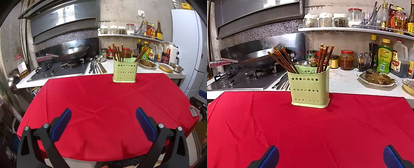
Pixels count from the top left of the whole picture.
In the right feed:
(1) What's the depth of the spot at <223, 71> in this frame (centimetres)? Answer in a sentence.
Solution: The distance from the camera to the spot at <223, 71> is 124.3 centimetres.
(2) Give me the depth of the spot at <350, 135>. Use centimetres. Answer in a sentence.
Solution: The spot at <350, 135> is at a depth of 33.5 centimetres.
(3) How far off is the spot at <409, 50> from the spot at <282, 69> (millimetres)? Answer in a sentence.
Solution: A string stretched from the spot at <282, 69> to the spot at <409, 50> would measure 898 millimetres.
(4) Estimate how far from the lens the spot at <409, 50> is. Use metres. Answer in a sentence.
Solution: The spot at <409, 50> has a depth from the camera of 0.710 metres.
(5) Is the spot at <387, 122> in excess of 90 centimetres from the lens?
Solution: no
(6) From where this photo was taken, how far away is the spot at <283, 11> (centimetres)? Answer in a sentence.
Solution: From where the picture was taken, the spot at <283, 11> is about 85.9 centimetres away.
